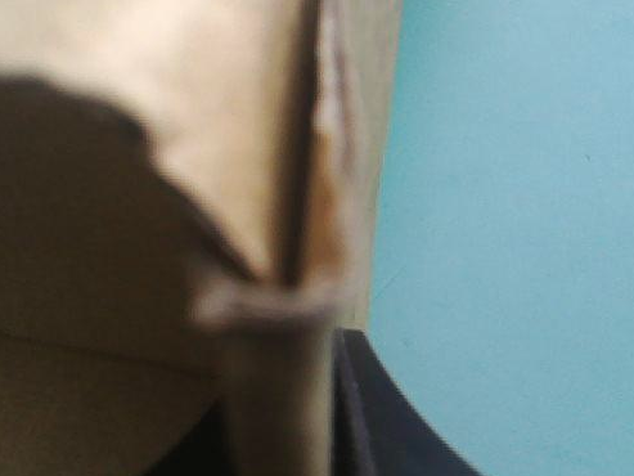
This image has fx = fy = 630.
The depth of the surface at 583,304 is 8.9 in.
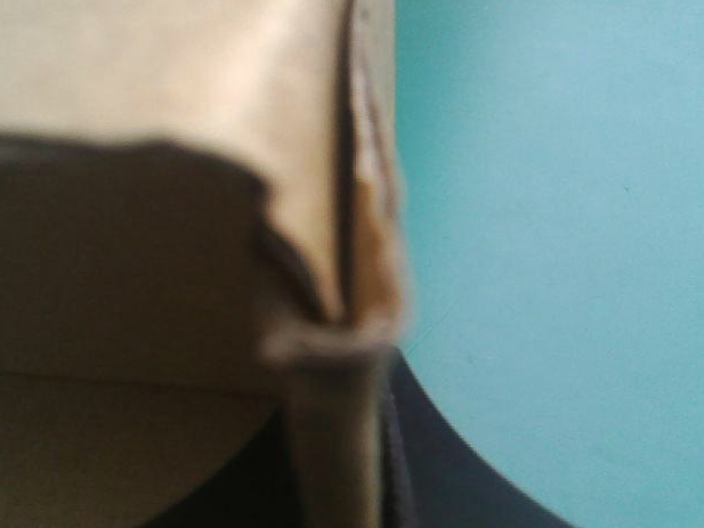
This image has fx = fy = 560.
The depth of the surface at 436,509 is 2.6 in.
